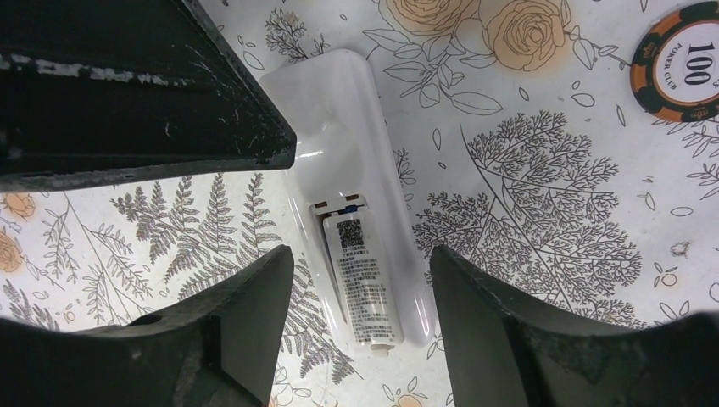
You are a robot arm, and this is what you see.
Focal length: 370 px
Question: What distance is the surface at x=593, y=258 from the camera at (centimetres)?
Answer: Depth: 15.5 centimetres.

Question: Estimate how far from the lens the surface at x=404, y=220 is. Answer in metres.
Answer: It's roughly 0.155 metres from the lens.

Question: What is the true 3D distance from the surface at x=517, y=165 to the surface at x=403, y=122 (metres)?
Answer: About 0.050 metres.

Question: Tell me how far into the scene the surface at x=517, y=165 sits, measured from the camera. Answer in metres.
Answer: The surface at x=517, y=165 sits about 0.151 metres away.

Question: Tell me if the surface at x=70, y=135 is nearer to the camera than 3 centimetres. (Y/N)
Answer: N

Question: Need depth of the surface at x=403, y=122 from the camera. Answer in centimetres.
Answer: Looks like 15.5 centimetres.

